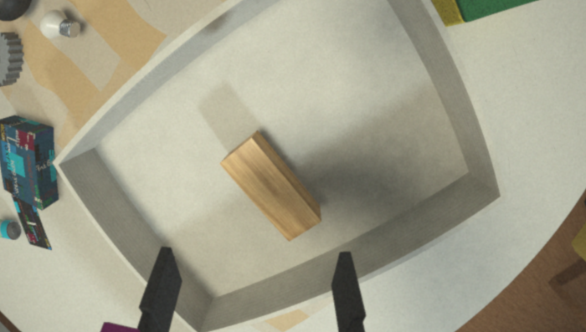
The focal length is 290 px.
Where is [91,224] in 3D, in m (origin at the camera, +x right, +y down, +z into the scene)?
(-0.203, 0.062, 0.240)

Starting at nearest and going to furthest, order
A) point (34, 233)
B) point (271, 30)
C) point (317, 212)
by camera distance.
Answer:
point (271, 30) < point (317, 212) < point (34, 233)

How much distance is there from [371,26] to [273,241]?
17.5 cm

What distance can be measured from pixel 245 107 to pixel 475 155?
0.16 metres

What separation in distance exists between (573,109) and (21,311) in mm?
883

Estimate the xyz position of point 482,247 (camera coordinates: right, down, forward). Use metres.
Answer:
(0.182, 0.080, 0.230)

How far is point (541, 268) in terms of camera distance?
4.103ft

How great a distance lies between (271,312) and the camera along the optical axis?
19.5cm

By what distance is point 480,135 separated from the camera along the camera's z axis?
148mm

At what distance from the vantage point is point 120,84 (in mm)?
191

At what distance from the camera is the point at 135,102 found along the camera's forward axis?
17.7cm

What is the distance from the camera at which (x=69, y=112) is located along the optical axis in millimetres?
200

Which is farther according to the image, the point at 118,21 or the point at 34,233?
the point at 34,233

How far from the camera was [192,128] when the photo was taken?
0.649 ft

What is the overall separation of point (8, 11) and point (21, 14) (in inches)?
0.69

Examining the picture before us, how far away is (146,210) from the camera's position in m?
0.22

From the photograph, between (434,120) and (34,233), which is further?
(34,233)
